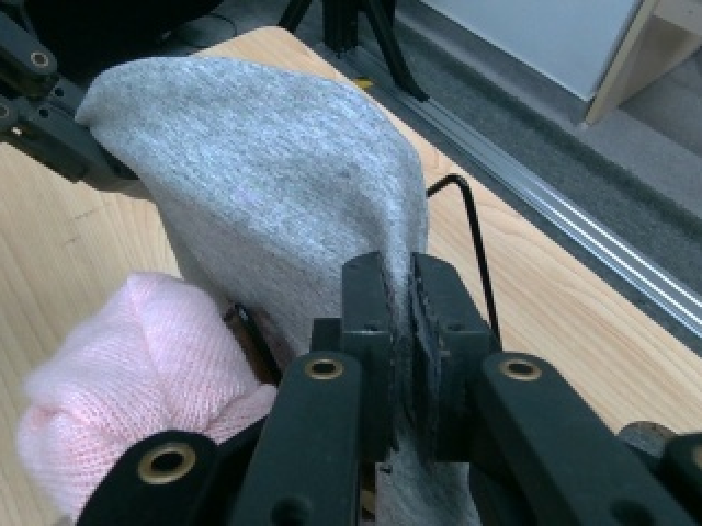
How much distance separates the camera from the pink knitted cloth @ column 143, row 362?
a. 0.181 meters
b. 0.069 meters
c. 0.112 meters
c. 0.112 meters

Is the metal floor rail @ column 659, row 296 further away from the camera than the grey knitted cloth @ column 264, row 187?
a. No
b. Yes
b. Yes

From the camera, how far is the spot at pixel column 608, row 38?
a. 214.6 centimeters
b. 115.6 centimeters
b. 115.6 centimeters

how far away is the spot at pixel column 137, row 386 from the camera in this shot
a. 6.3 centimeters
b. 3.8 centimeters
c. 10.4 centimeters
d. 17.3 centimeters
c. 10.4 centimeters

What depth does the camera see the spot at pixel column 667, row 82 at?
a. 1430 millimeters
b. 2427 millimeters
a. 1430 millimeters

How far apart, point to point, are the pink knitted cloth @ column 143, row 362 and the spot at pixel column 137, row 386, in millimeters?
10 millimeters.

